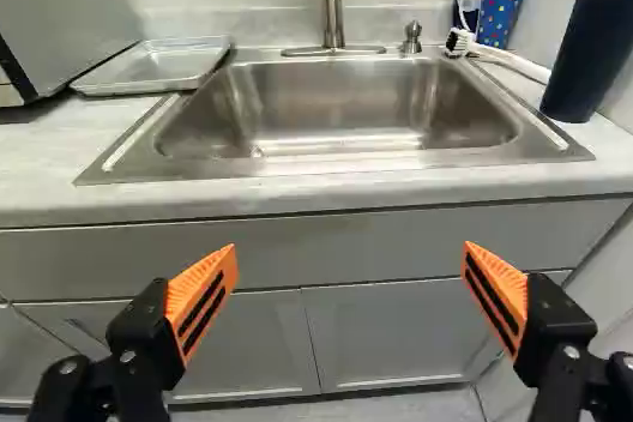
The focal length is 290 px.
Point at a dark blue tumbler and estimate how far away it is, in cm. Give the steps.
Location: (612, 14)
Endpoints: (565, 32), (622, 63)
Size in pixels = √((622 - 565)² + (63 - 32)²) = 65 px
Real size ≈ 7.9 cm
Depth = focal length · real size / size in pixels = 290 · 7.9 / 65 = 35.2 cm
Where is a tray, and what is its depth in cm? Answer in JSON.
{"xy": [152, 66], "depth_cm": 63.4}
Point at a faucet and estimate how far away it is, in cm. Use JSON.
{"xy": [331, 36], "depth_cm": 66.7}
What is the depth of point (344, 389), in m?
0.79
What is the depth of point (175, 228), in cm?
33.8
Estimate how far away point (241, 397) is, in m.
0.78
